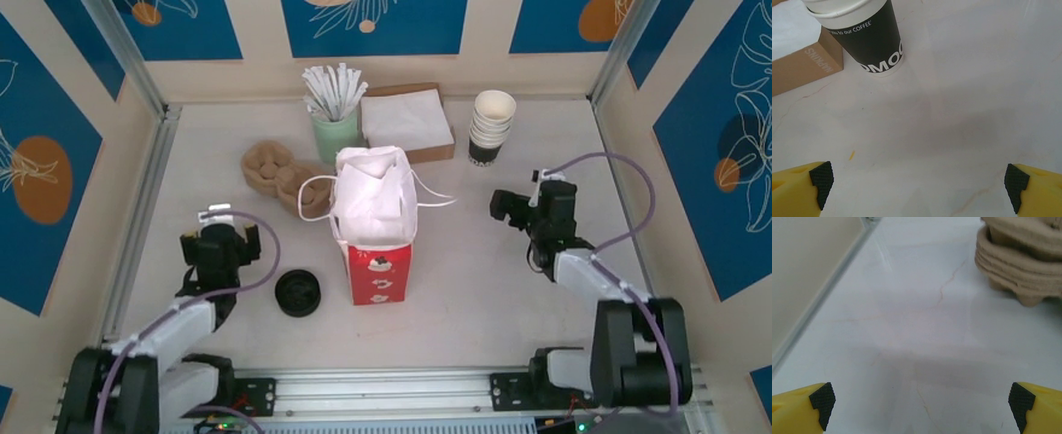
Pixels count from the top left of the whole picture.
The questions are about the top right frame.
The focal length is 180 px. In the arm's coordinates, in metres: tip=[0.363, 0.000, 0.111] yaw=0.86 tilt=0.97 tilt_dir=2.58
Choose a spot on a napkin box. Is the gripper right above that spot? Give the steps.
Napkin box: at (803, 68)
Spot straight below the gripper: (938, 186)
Gap right in the image ≈ -0.185 m
Gap up in the image ≈ 0.159 m
Image right, in the arm's axes = (cos(yaw), sin(yaw)) = (cos(0.86), sin(0.86)) = (0.652, 0.758)
Image up, in the arm's axes = (-sin(yaw), cos(yaw)) = (-0.758, 0.652)
Move = gap right · image right + gap up · image up = -0.185 · (0.652, 0.758) + 0.159 · (-0.758, 0.652) = (-0.241, -0.037) m
Target = tip + move = (0.363, 0.000) + (-0.241, -0.037) = (0.122, -0.037) m
Length of the move = √((-0.241)² + (-0.037)²) = 0.244 m
Lined up (within 0.02 m)? 0.244 ≥ 0.02, so no
